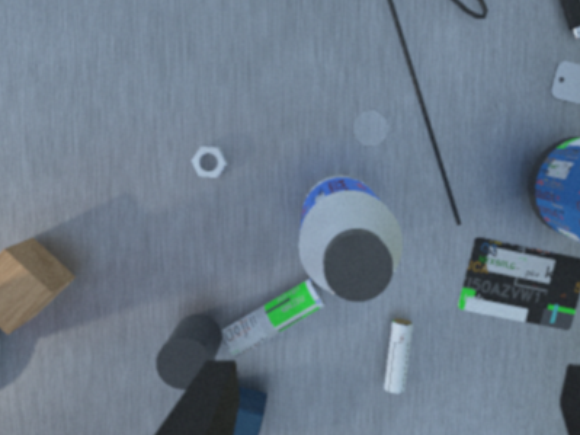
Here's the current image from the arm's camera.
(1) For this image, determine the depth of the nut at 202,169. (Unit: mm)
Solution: 403 millimetres
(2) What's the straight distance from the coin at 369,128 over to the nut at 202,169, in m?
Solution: 0.114 metres
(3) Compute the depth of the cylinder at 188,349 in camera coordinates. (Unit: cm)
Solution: 38.1 centimetres
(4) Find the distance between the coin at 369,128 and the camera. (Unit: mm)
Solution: 402 millimetres
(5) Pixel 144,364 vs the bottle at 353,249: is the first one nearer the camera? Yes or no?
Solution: No
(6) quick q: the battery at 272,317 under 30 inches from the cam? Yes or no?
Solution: Yes
